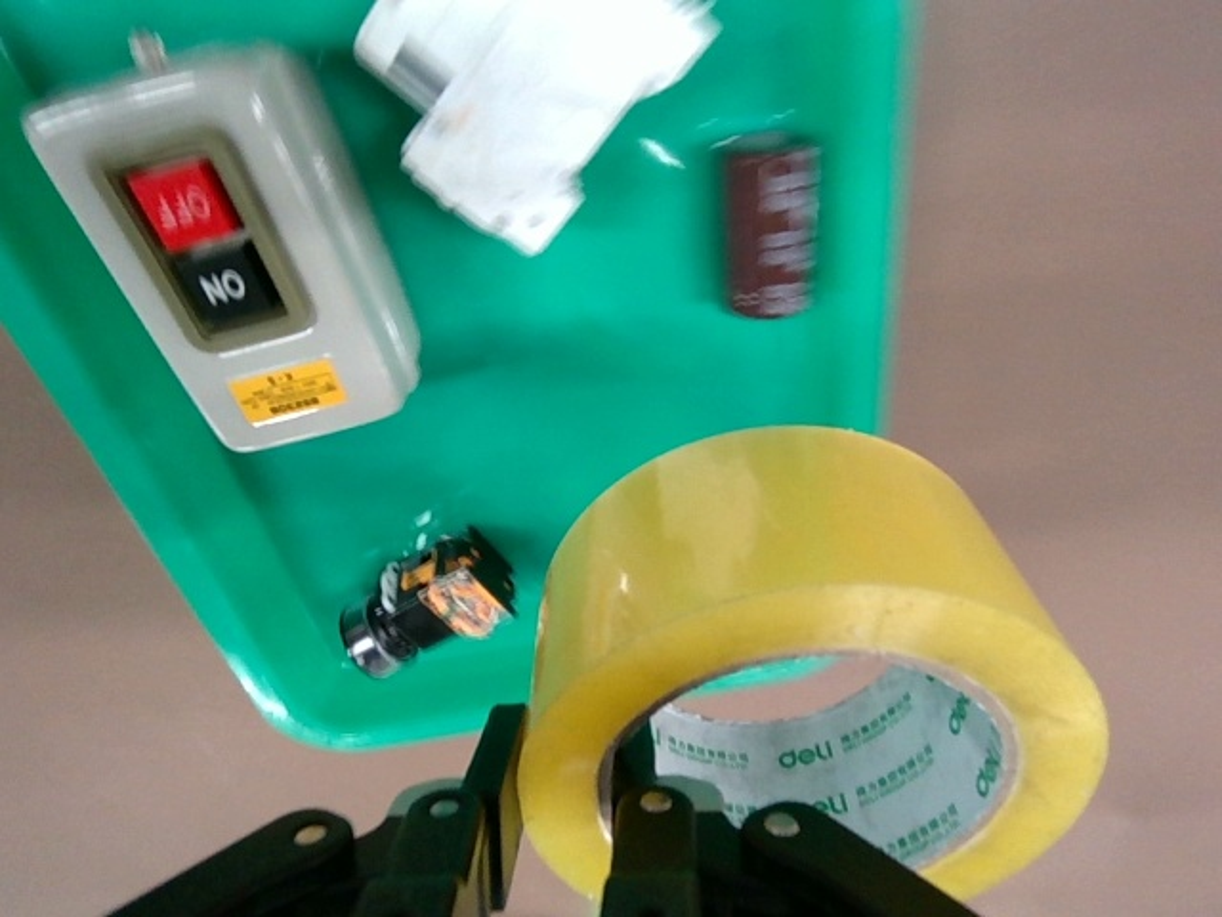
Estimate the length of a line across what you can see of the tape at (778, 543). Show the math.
Physical size ~ 9.3 cm
Edges: (538, 661), (1080, 663)
Size in pixels = sqrt((1080 - 538)**2 + (663 - 661)**2) = 542 px
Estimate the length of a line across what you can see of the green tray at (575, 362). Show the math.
Physical size ~ 26.5 cm
Edges: (39, 373), (884, 373)
Size in pixels = 884 - 39 = 845 px
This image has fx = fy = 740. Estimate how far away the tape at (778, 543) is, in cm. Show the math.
Distance = focal length * physical size / size in pixels = 740 * 9.3 / 542 = 12.7 cm
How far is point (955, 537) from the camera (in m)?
0.127
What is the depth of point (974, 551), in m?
0.126
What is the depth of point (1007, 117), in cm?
23.0
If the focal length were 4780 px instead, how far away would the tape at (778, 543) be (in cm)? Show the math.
Distance = focal length * physical size / size in pixels = 4780 * 9.3 / 542 = 82.0 cm
